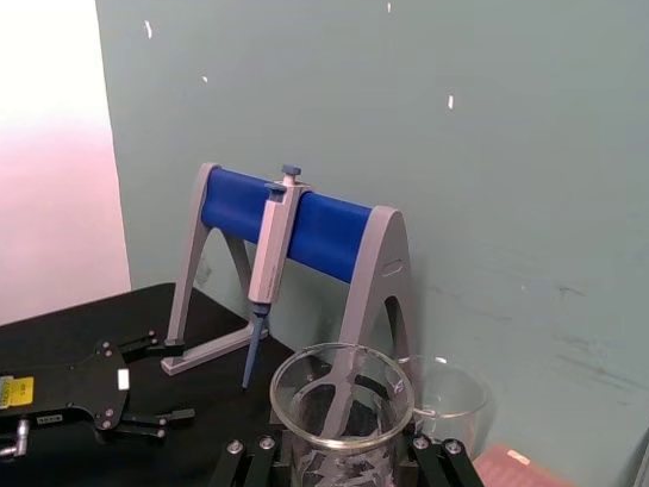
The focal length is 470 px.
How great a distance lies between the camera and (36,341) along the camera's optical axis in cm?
67.1

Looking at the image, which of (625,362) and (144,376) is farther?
(144,376)

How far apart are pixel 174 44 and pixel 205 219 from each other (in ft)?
1.17

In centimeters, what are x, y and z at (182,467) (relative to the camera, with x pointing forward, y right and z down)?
(46.3, -14.3, 22.7)

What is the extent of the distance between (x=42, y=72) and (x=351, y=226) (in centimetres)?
81.8

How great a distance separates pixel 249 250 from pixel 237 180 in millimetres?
169

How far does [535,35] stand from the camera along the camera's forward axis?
0.37 m

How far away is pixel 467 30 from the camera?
40.5 cm

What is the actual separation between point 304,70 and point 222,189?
17.1cm

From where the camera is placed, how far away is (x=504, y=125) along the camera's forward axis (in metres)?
0.40

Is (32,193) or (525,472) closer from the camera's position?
(525,472)

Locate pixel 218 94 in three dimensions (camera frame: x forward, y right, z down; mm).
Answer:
(697, -157, -220)

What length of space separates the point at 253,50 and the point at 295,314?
1.189 ft

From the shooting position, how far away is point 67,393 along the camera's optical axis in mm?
369

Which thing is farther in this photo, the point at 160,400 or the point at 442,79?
the point at 160,400

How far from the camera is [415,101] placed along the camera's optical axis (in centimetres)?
45.6

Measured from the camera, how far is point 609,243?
1.171 ft

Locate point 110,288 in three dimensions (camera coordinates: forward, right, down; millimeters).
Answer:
(1116, -517, 109)

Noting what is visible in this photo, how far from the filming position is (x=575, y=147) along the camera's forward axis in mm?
361

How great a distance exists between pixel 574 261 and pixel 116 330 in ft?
2.07

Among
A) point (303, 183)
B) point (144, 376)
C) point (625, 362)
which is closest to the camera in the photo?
point (625, 362)

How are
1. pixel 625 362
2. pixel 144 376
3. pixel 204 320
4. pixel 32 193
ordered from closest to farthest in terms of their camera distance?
1. pixel 625 362
2. pixel 144 376
3. pixel 204 320
4. pixel 32 193

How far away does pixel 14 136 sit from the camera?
90.6cm
